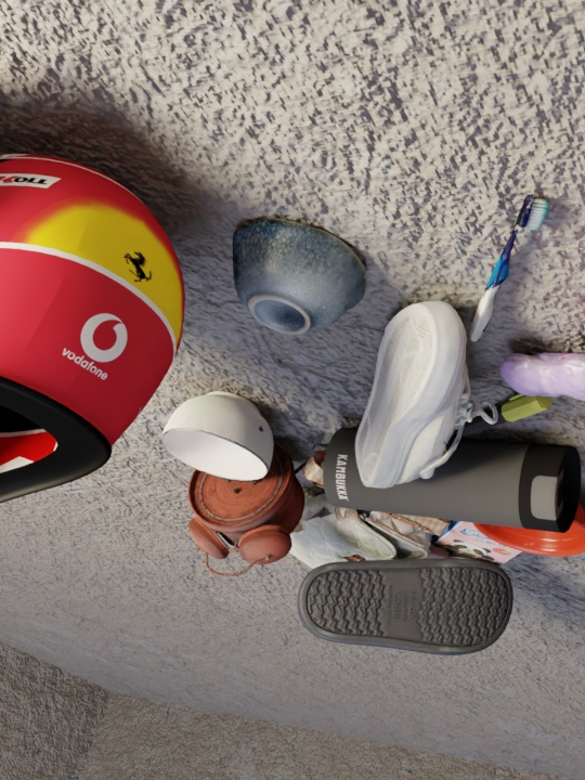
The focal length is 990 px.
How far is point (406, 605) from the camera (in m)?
1.120
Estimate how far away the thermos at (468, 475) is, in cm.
97.6
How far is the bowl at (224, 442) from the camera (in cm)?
103.1
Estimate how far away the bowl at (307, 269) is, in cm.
76.1
